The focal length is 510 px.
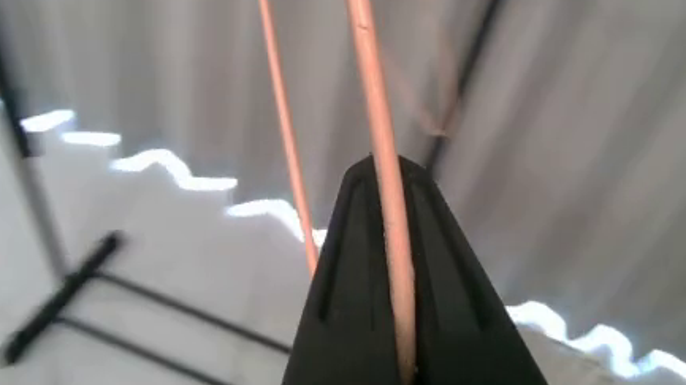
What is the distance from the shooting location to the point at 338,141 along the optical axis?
1322mm

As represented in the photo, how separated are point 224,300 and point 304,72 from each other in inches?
24.25

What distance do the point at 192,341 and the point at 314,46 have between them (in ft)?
2.502

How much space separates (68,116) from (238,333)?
3.054ft

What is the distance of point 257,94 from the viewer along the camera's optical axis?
1.308 meters

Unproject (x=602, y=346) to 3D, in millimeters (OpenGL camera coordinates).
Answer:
(732, -433, -1439)

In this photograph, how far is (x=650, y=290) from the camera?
1302 millimetres

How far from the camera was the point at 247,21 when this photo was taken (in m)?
1.196

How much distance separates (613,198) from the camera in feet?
3.848

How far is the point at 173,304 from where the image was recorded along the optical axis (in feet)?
4.219

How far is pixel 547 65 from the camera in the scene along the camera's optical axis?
3.361 ft

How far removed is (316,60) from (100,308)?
0.800m

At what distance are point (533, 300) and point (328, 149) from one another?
726 mm

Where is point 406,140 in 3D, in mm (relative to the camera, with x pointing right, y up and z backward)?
(153, 127, -1242)

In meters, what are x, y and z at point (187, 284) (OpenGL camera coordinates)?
(-0.406, -0.240, -1.337)

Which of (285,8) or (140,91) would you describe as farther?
(140,91)

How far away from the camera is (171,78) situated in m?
1.384

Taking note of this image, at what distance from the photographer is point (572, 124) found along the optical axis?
43.07 inches

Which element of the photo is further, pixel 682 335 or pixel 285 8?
pixel 682 335

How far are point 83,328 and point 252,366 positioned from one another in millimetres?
410
